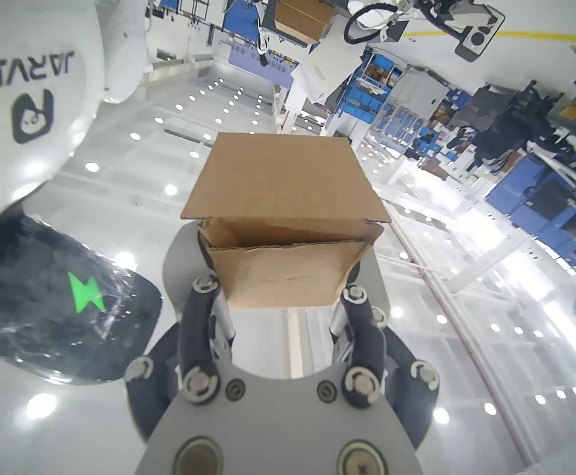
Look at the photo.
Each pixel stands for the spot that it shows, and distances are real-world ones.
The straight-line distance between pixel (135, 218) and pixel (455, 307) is 11.01 metres.
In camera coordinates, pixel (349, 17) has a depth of 0.86 metres.
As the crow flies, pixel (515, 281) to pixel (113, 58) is 10.77 metres.
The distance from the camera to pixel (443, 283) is 7.24 metres.
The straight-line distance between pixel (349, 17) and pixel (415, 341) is 7.65 metres.
